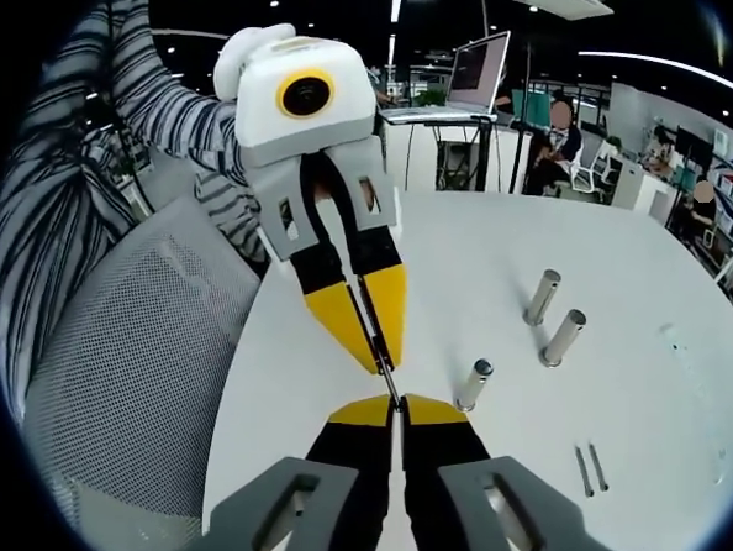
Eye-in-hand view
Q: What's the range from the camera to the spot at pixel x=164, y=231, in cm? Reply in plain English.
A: Seen from the camera, the spot at pixel x=164, y=231 lies at a depth of 22.4 cm.
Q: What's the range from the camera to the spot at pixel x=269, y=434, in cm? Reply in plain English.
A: Seen from the camera, the spot at pixel x=269, y=434 lies at a depth of 17.5 cm.
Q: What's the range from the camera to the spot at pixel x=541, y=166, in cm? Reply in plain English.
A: Seen from the camera, the spot at pixel x=541, y=166 lies at a depth of 170.1 cm.
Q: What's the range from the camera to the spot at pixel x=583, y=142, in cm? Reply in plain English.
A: Seen from the camera, the spot at pixel x=583, y=142 lies at a depth of 148.4 cm.
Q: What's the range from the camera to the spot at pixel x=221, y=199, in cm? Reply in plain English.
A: Seen from the camera, the spot at pixel x=221, y=199 lies at a depth of 61.4 cm.
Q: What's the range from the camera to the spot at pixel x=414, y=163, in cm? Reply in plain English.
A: Seen from the camera, the spot at pixel x=414, y=163 lies at a depth of 190.0 cm.
